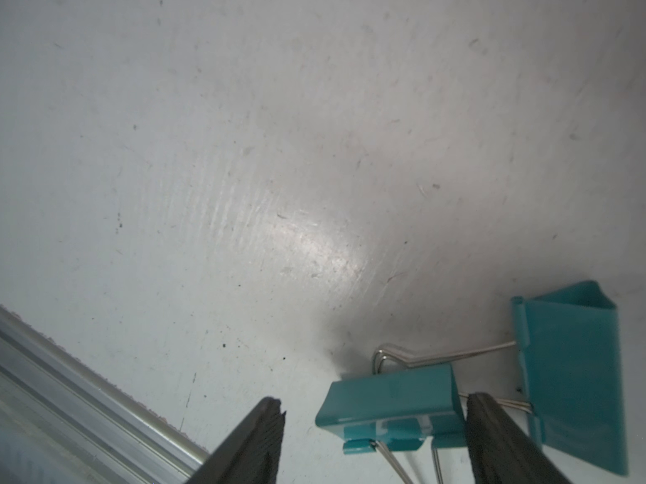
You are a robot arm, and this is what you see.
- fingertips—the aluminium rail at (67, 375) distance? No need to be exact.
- Roughly 0.18 metres
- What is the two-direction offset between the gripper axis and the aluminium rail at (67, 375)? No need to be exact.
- Left by 0.17 metres, then down by 0.05 metres
